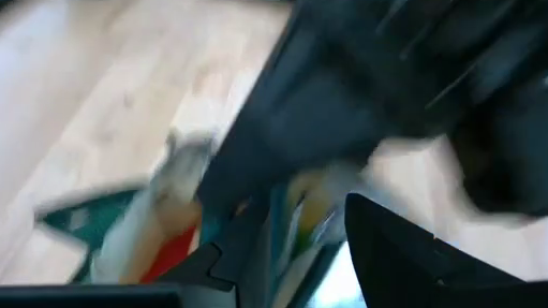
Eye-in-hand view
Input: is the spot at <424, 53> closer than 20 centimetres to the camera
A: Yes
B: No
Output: A
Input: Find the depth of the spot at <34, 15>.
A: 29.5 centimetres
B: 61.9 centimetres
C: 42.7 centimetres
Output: C
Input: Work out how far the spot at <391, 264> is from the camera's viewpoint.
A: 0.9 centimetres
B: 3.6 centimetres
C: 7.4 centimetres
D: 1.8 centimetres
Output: C
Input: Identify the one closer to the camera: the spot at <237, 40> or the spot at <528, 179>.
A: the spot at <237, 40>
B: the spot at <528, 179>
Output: B
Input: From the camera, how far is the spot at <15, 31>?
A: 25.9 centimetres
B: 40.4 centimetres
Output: B
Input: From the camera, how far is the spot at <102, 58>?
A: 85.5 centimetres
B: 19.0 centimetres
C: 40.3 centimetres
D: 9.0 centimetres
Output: C
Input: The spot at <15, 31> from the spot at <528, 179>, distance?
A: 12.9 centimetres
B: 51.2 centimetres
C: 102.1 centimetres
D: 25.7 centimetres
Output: B
